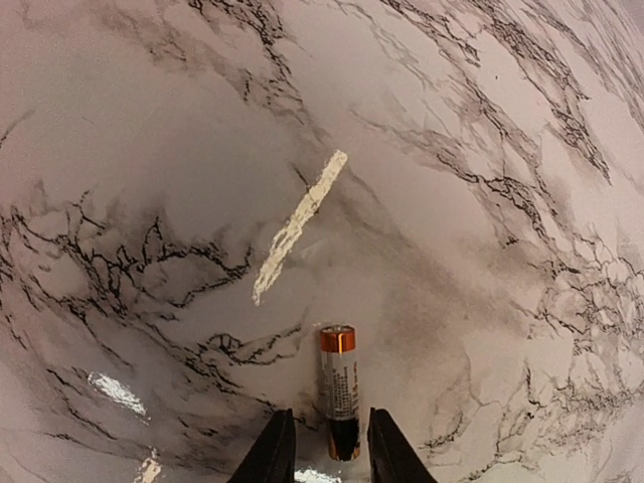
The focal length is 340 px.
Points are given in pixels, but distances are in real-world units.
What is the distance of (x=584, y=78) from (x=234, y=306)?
244 millimetres

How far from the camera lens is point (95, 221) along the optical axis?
0.082 m

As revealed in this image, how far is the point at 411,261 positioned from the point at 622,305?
0.564ft

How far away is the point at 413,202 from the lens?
0.370 feet

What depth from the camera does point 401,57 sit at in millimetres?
116

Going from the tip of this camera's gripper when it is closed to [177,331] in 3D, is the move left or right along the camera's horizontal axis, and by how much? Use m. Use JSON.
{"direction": "left", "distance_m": 0.044}

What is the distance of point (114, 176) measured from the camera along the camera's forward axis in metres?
0.084

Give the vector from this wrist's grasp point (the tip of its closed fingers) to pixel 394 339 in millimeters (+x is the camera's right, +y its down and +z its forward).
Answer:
(21, -23, 15)

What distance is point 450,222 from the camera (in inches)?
4.61

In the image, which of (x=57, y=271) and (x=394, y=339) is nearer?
(x=57, y=271)

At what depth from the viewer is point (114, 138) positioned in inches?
3.33

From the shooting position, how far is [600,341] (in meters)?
0.150

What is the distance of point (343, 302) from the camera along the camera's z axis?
0.103 m

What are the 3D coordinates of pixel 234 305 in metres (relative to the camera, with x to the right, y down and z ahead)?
(-0.027, 0.016, 0.094)

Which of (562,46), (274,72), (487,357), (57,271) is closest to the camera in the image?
(57,271)

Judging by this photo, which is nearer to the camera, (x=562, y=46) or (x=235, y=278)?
(x=235, y=278)

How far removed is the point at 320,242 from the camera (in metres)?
0.102

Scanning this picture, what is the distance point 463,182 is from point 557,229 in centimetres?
6.4

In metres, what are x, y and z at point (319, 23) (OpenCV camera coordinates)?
(-0.003, -0.082, 0.106)

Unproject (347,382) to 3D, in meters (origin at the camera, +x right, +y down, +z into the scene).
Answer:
(0.006, 0.040, 0.097)

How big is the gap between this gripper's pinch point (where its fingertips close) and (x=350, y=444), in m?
0.012

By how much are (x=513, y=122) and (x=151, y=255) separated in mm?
154

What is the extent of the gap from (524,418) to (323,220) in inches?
5.15

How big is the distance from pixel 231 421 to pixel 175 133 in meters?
0.088

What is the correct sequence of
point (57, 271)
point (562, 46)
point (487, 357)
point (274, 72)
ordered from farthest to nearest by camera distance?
1. point (562, 46)
2. point (487, 357)
3. point (274, 72)
4. point (57, 271)

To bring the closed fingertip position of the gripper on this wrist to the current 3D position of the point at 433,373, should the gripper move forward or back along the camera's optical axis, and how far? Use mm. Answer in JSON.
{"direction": "forward", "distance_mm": 19}

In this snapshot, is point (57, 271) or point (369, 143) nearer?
point (57, 271)
